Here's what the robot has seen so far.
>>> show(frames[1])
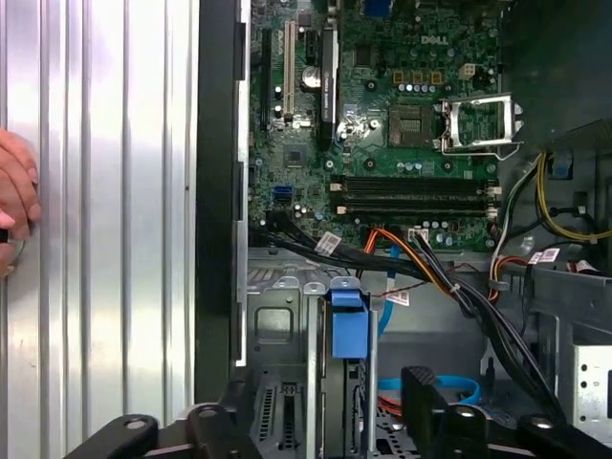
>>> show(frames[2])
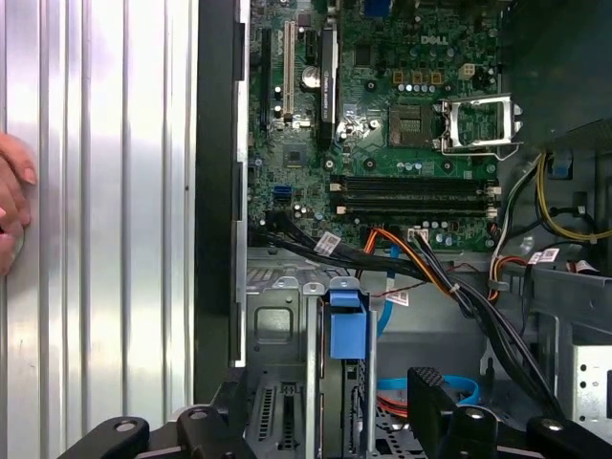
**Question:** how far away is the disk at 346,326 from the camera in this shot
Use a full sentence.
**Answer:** The camera is separated from the disk at 346,326 by 22.0 centimetres.

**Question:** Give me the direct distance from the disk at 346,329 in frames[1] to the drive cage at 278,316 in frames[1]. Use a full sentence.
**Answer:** The real-world distance between the disk at 346,329 in frames[1] and the drive cage at 278,316 in frames[1] is approximately 16.2 centimetres.

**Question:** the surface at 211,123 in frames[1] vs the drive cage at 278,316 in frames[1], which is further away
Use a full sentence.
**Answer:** For the surface at 211,123 in frames[1] versus the drive cage at 278,316 in frames[1], the deeper object is the drive cage at 278,316 in frames[1].

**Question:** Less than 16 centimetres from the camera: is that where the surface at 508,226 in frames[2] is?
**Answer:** No.

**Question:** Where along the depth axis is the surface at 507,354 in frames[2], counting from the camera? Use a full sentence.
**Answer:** From where the picture was taken, the surface at 507,354 in frames[2] is about 26.3 centimetres away.

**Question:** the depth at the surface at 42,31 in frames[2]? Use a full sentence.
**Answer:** The scene depth at the surface at 42,31 in frames[2] is 36.7 centimetres.

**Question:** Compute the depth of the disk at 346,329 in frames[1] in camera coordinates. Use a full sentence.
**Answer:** From the look of it, the disk at 346,329 in frames[1] is 21.9 centimetres from the camera.

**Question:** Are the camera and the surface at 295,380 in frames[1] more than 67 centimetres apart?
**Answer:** No.

